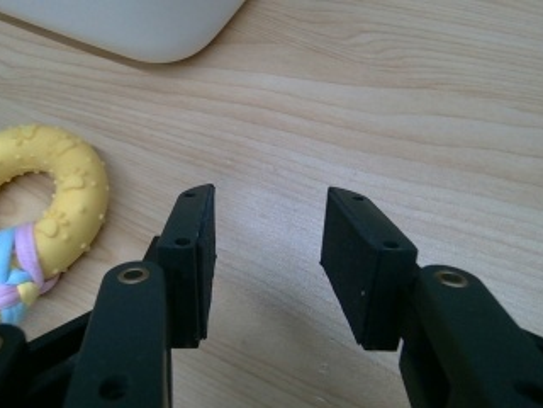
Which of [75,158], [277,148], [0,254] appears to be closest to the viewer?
[0,254]

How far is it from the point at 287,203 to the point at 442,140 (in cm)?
7.5

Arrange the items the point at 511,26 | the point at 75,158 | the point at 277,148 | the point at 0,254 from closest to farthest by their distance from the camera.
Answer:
the point at 0,254, the point at 75,158, the point at 277,148, the point at 511,26

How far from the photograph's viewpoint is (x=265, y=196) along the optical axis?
0.152 meters

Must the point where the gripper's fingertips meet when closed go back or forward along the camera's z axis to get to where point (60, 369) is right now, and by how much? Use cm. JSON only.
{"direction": "back", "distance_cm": 5.4}

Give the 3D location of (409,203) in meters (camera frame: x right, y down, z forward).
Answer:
(0.055, 0.000, 0.153)

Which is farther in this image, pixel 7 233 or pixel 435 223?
pixel 435 223

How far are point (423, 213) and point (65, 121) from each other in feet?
0.535

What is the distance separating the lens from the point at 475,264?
142mm

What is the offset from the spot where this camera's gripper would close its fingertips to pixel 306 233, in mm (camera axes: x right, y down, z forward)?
(14, 5, 32)

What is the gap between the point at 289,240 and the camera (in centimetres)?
14.4

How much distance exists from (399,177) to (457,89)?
60mm

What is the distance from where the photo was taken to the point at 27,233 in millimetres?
117

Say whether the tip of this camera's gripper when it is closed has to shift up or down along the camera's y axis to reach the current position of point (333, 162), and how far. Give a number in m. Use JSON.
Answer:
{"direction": "up", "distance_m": 0.024}

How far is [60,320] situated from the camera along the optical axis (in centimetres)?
12.6

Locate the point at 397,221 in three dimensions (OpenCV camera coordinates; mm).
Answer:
(49, 7, 149)

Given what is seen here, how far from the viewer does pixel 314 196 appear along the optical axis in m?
0.152

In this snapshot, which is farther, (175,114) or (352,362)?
(175,114)

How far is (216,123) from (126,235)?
2.53 inches

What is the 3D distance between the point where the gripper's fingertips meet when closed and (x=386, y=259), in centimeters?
4.9

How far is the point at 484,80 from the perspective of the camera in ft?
0.604

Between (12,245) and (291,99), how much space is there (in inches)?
5.06

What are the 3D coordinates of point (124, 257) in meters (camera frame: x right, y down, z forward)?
(-0.057, 0.021, 0.138)

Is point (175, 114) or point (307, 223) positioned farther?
point (175, 114)

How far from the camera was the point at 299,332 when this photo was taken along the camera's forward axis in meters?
0.129

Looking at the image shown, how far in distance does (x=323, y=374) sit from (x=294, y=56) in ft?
0.478

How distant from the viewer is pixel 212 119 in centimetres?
16.8
